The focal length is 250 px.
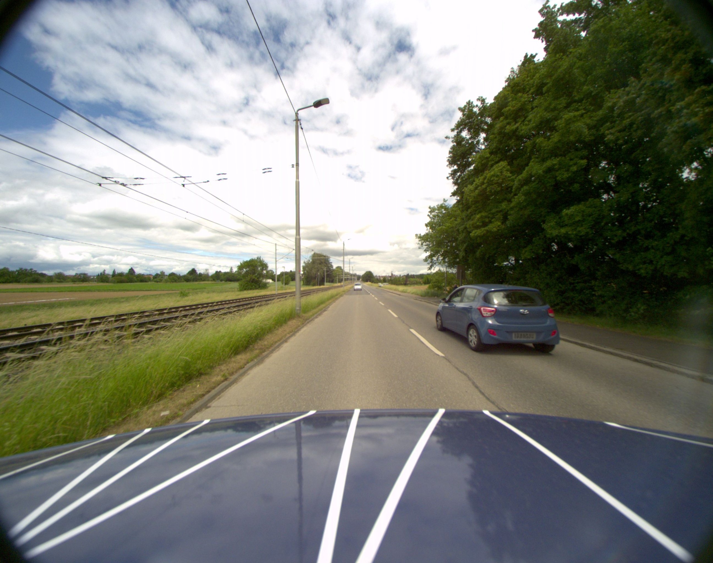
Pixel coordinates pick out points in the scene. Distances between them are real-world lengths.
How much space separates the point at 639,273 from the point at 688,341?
2111 mm

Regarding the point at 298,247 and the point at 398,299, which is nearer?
the point at 298,247

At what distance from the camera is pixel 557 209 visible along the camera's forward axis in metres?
10.8

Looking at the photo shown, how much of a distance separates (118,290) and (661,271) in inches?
4072

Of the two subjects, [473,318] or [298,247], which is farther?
[298,247]

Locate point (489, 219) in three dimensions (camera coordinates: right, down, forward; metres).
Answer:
(6.79, -3.35, 12.89)

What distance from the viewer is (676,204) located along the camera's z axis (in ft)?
23.0

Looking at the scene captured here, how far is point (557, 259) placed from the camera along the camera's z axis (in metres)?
11.4

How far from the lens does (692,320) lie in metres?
8.19

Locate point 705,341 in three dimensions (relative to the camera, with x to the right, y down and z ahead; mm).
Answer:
(9656, 1581, 6958)

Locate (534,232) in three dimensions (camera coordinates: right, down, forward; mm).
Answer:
(7814, -2287, 11081)

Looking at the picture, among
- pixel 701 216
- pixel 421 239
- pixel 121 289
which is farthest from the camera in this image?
pixel 121 289

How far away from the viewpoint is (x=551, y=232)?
9.08m

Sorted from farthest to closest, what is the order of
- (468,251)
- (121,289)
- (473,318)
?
1. (121,289)
2. (468,251)
3. (473,318)

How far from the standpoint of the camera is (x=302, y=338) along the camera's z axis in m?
7.94

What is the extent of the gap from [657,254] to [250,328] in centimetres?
1158

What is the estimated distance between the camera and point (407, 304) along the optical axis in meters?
18.6

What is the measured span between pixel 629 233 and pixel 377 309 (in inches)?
430

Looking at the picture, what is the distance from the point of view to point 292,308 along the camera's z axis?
950 centimetres

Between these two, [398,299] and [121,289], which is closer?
[398,299]

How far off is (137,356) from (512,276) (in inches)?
756

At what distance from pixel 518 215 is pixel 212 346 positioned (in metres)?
11.3

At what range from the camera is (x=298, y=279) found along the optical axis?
10.3 metres
